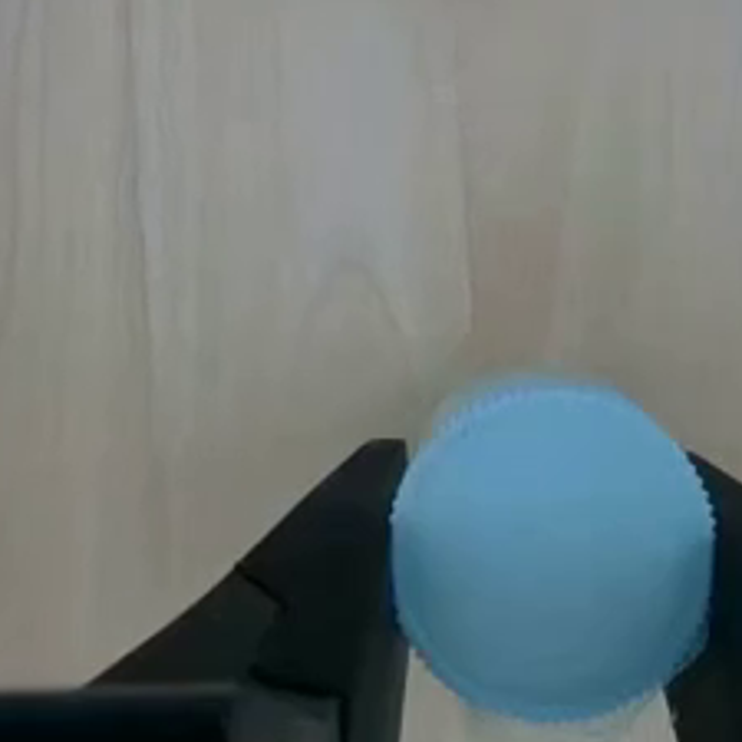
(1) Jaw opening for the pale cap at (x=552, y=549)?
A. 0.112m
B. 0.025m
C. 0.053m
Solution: B. 0.025m
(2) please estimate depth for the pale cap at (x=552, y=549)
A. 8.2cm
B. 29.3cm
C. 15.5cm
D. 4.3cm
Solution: A. 8.2cm
